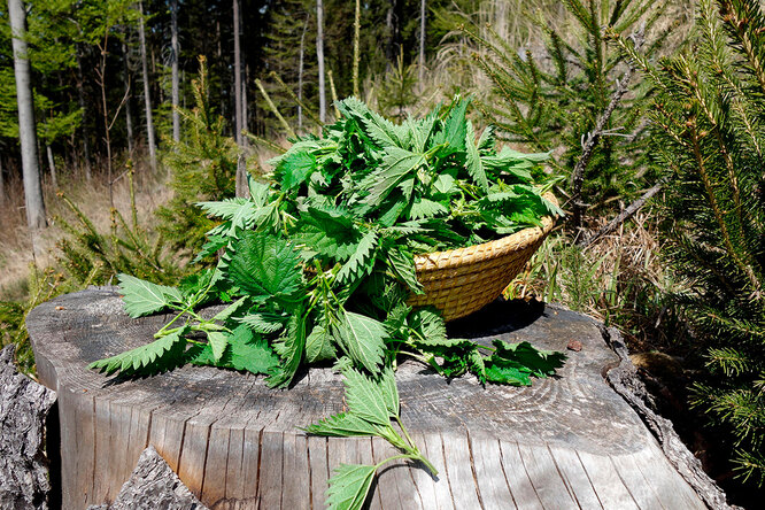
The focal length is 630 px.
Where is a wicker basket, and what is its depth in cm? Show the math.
Position in the image: (476, 271)
Endpoints: (410, 304), (554, 224)
Apparent size = sqrt((554 - 410)**2 + (304 - 224)**2) = 165 px
Real size ~ 15.7 cm
Depth = focal length * real size / apparent size = 630 * 15.7 / 165 = 59.9 cm
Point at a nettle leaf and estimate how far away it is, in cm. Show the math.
Position in the image: (145, 355)
Endpoints: (89, 368), (185, 340)
Apparent size = sqrt((185 - 89)**2 + (368 - 340)**2) = 100 px
Real size ~ 8.9 cm
Depth = focal length * real size / apparent size = 630 * 8.9 / 100 = 56.1 cm
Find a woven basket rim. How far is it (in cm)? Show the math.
Position in the image: (488, 246)
Endpoints: (417, 269), (554, 223)
Apparent size = sqrt((554 - 417)**2 + (269 - 223)**2) = 145 px
Real size ~ 13.5 cm
Depth = focal length * real size / apparent size = 630 * 13.5 / 145 = 58.7 cm
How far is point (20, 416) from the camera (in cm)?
59.4
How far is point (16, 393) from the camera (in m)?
0.60
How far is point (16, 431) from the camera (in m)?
0.60
